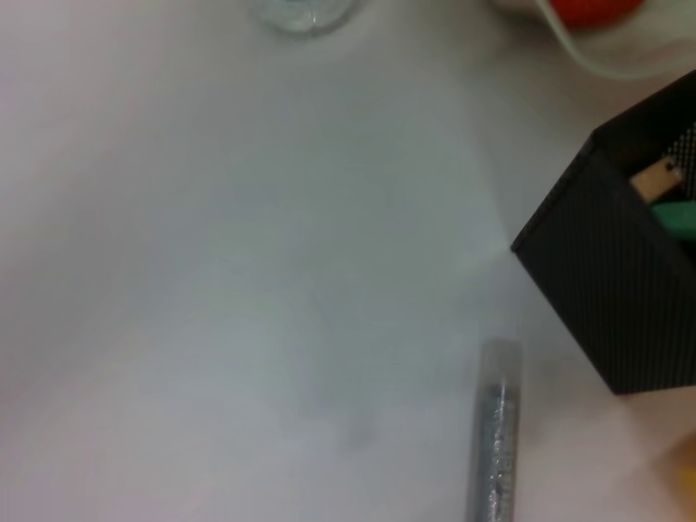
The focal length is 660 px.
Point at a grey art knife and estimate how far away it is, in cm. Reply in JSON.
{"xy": [495, 436], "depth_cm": 25.0}
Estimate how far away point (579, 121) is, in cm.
28.3
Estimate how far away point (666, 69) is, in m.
0.27
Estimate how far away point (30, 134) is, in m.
0.29
